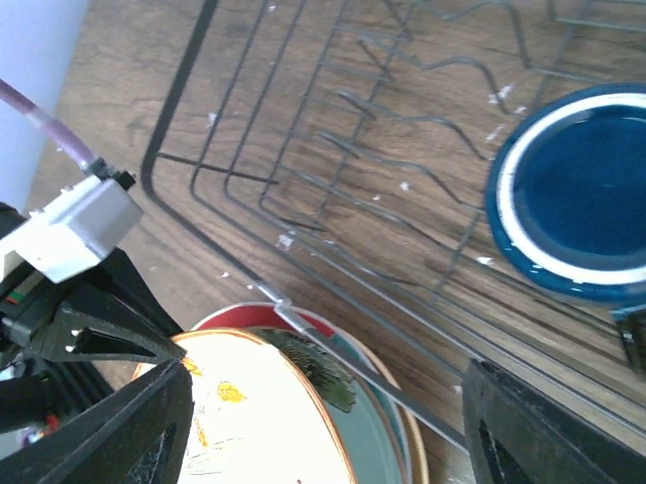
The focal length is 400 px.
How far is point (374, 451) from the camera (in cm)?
24.3
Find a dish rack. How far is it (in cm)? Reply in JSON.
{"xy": [317, 121], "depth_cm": 33.8}
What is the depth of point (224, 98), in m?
0.392
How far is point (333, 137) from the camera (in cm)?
32.6
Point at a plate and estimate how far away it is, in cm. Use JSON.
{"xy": [566, 197], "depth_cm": 14.7}
